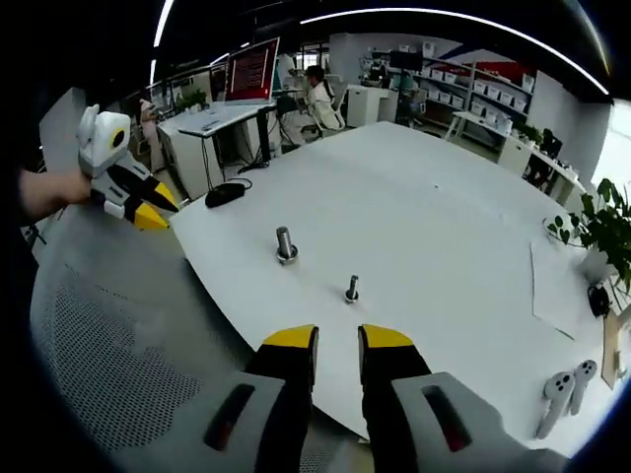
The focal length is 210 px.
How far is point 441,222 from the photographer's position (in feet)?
1.41

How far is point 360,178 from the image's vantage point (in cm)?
55.4

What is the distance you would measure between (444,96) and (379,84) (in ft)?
5.76

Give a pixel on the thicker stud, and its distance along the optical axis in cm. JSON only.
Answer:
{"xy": [286, 243], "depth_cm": 32.0}

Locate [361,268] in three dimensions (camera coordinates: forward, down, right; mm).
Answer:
(342, 56, 53)

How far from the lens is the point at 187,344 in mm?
236

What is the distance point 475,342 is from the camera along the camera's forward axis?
23.2cm

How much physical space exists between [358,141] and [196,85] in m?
5.33

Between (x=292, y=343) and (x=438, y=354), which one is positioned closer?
(x=292, y=343)

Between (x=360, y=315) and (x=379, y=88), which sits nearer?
(x=360, y=315)

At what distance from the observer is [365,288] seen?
31.4 cm

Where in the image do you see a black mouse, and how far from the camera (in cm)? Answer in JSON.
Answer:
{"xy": [225, 194], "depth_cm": 47.1}

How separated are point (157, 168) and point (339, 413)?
396.1 cm

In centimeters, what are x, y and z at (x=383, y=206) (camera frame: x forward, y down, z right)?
(46.5, -6.5, 12.3)

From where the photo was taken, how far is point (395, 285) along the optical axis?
31.7cm

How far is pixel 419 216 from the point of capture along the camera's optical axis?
44.2 centimetres

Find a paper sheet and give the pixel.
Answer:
(552, 286)

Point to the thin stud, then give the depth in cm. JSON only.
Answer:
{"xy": [351, 289], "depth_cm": 27.3}

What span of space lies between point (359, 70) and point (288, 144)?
3661 millimetres

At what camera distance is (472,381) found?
18.8 centimetres
